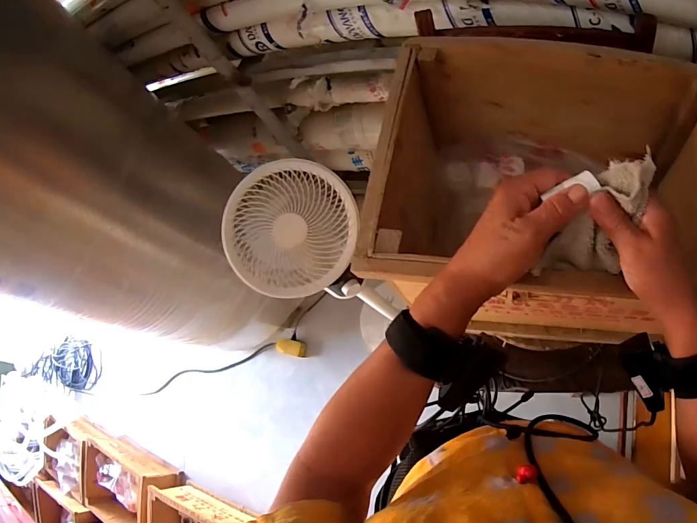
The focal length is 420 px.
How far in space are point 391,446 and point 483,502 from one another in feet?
0.325

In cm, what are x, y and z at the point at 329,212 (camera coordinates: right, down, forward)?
(-3.3, -8.0, 67.7)

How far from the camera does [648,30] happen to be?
1.551 feet

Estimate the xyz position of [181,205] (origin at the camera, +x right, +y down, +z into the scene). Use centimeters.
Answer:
(-40.2, -13.6, 92.7)

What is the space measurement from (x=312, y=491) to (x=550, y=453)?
0.639 ft

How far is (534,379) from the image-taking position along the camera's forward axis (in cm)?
74.8

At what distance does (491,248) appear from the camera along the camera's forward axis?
28.5 cm

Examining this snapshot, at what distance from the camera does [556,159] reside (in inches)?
20.95

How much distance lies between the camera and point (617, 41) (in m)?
0.515

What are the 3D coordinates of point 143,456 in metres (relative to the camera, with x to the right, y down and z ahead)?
(-0.931, 0.769, 1.485)

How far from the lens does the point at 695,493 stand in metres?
0.218

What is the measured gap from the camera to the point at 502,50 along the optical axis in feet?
1.376

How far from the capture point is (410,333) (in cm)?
30.3

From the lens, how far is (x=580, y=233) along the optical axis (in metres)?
0.279
